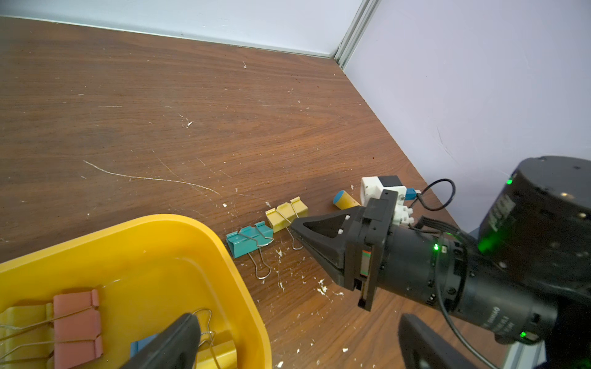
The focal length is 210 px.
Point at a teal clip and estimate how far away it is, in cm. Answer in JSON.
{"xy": [247, 240], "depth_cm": 24.0}
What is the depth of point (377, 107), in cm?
55.2
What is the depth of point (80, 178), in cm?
21.9
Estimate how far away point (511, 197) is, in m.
0.116
